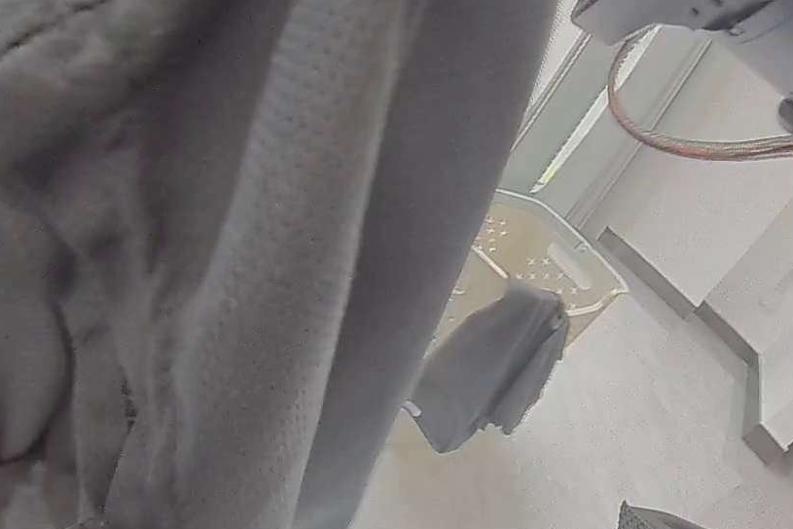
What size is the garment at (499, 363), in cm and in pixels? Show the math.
Physical size ≈ 24.8 cm
Opposite edges: (426, 437), (562, 301)
Size in the image = √((562 − 426)² + (437 − 301)²) = 192 px
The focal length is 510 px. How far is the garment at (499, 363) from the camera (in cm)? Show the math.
Distance from the camera = focal length × physical size ÷ size in the image = 510 × 24.8 ÷ 192 = 65.9 cm
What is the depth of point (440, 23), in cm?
7.8
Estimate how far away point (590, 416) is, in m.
1.13
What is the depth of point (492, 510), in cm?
76.6
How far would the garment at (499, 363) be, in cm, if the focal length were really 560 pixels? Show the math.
Distance from the camera = focal length × physical size ÷ size in the image = 560 × 24.8 ÷ 192 = 72.3 cm
